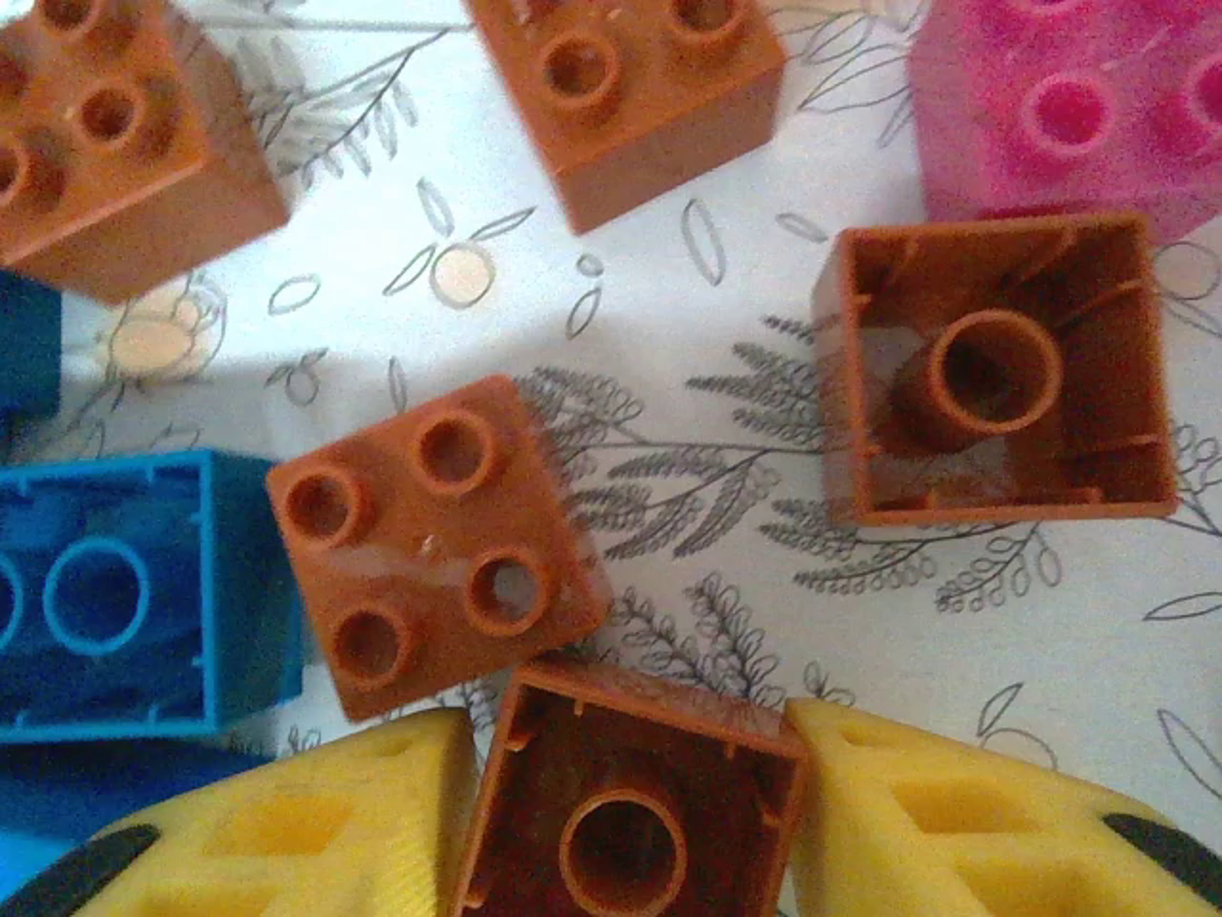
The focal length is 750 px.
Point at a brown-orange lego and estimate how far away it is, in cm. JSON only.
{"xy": [443, 568], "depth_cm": 8.3}
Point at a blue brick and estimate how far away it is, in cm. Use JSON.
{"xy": [149, 619], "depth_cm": 8.5}
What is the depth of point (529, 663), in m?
0.08
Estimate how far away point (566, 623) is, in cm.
8.2
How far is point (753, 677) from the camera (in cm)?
9.8
